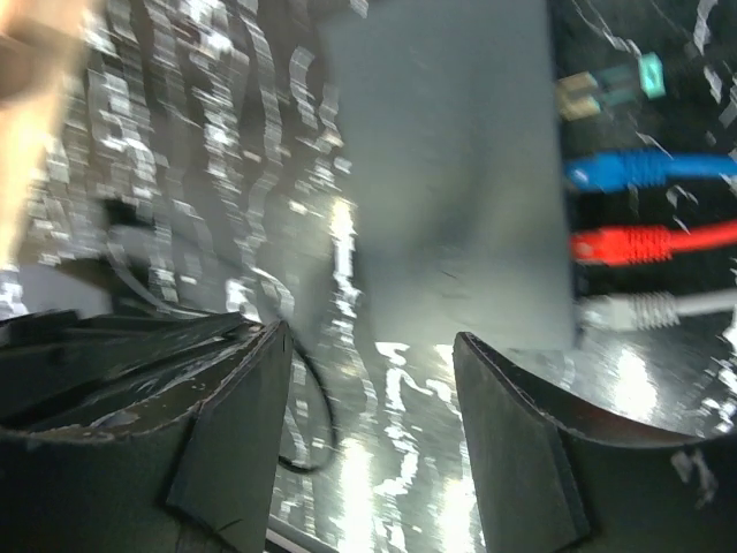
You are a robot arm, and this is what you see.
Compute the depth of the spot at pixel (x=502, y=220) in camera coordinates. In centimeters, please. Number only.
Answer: 18.7
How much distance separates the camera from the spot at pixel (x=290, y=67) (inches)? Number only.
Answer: 10.1
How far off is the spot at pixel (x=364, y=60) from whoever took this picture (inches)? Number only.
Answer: 8.0
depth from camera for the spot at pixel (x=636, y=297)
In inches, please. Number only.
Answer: 7.3
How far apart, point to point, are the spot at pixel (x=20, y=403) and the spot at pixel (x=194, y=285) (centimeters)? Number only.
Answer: 19.7
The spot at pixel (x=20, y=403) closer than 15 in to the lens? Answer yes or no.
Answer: Yes.
